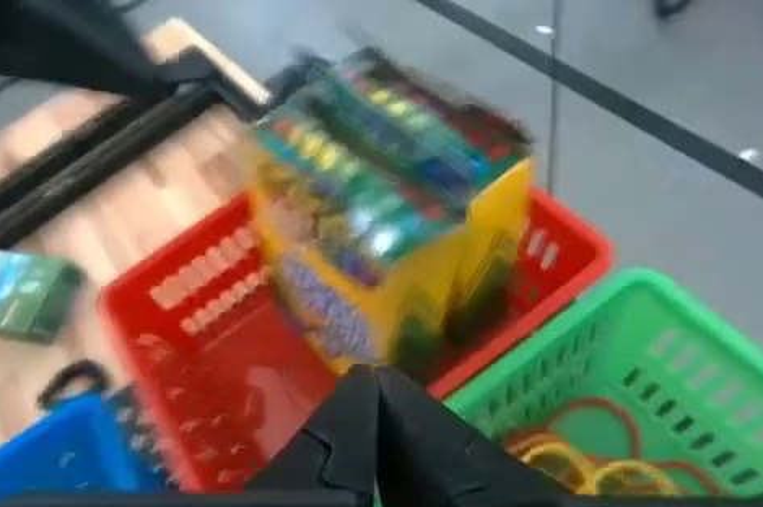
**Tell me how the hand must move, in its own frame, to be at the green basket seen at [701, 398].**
Go 10.5 cm to the right, 3.1 cm down and 4.5 cm forward.

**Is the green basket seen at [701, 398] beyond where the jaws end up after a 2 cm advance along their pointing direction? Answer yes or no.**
Yes

